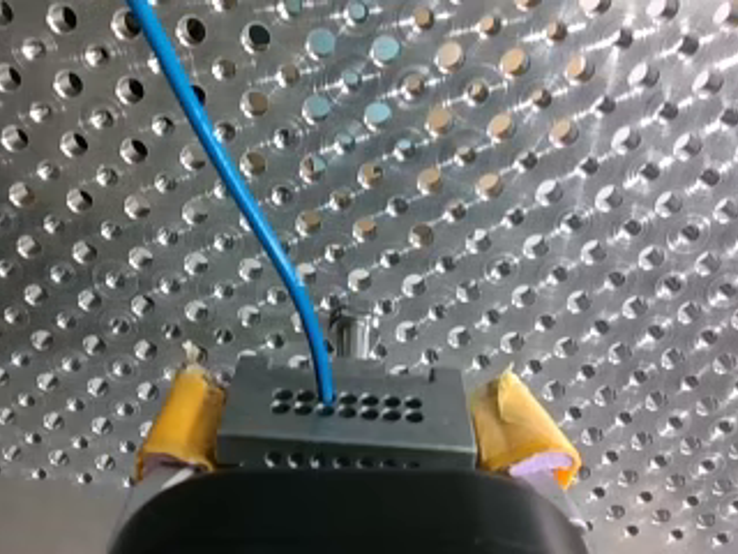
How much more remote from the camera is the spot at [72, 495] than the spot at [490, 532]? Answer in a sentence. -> The range offset of the spot at [72, 495] beyond the spot at [490, 532] is 227 mm.
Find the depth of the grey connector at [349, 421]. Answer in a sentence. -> Seen from the camera, the grey connector at [349, 421] lies at a depth of 112 mm.
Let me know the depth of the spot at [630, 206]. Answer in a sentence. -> The distance between the lens and the spot at [630, 206] is 243 mm.
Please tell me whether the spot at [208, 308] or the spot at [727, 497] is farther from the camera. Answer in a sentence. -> Of the spot at [208, 308] and the spot at [727, 497], the one sitting further away is the spot at [727, 497].
